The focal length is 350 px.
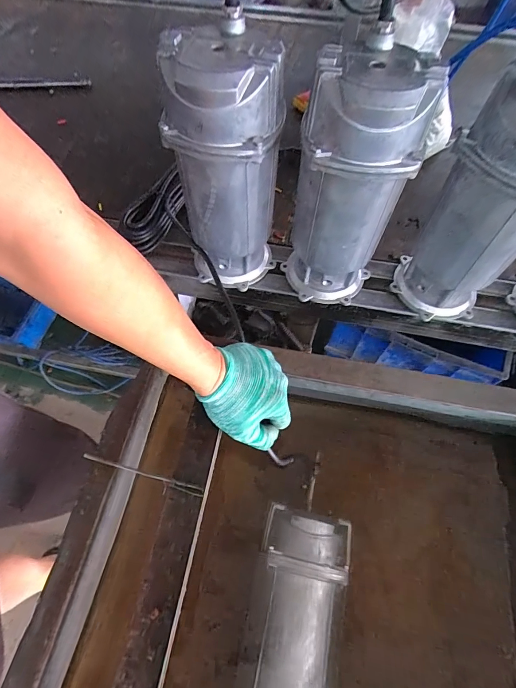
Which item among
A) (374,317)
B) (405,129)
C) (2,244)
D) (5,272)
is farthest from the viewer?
(374,317)

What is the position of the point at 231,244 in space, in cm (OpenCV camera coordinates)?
(-3.5, -13.2, 47.2)

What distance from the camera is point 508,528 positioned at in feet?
1.551

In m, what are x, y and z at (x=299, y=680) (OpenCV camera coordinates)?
(0.049, 0.390, 0.410)

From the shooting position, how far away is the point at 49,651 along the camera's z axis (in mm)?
349

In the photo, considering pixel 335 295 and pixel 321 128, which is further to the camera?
pixel 335 295

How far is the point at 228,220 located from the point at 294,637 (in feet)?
1.693

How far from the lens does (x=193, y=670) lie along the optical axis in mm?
413

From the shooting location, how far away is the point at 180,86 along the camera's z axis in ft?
1.088

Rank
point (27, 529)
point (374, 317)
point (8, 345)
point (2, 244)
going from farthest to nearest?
point (8, 345)
point (27, 529)
point (374, 317)
point (2, 244)

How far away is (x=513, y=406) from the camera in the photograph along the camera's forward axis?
48.2 cm

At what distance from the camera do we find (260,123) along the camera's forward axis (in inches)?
13.90

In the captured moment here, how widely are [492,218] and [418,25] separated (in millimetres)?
466

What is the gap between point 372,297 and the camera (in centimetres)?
57.2

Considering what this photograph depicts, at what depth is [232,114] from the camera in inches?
13.31

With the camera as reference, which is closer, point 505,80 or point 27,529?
point 505,80

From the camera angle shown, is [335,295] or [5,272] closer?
[5,272]

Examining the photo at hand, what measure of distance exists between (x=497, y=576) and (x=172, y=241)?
0.682 metres

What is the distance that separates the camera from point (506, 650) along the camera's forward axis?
419 mm

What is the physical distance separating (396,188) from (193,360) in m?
0.285

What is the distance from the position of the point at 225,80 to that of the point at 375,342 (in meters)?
0.838

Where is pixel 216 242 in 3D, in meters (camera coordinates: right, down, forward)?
(-0.055, -0.136, 0.477)

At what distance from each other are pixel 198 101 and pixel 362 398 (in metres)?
0.418
